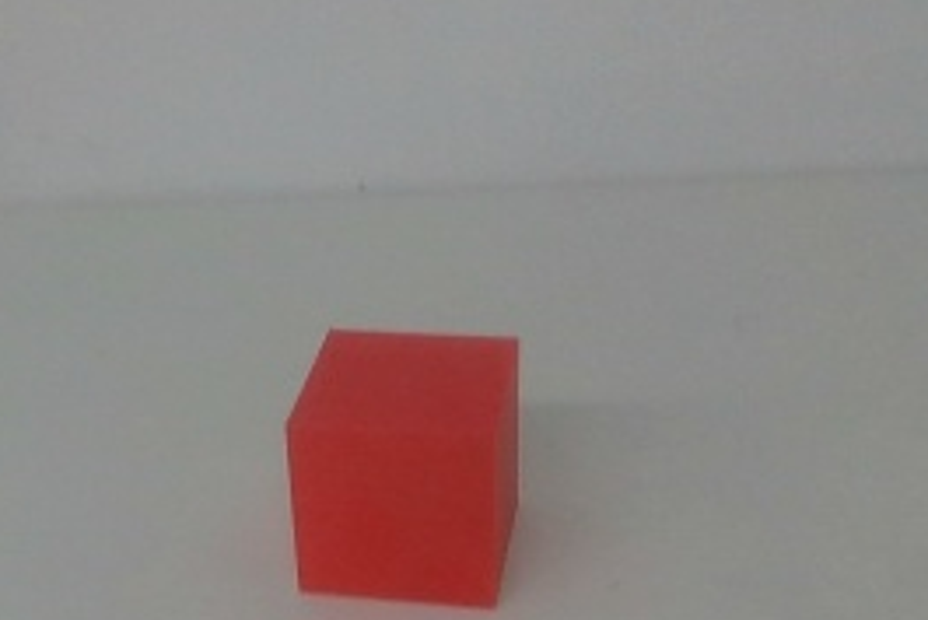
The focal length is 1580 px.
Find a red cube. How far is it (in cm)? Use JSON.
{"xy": [404, 467], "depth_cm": 37.3}
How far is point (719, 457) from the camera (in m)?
0.450
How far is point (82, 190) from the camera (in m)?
0.645
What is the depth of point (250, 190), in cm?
64.5
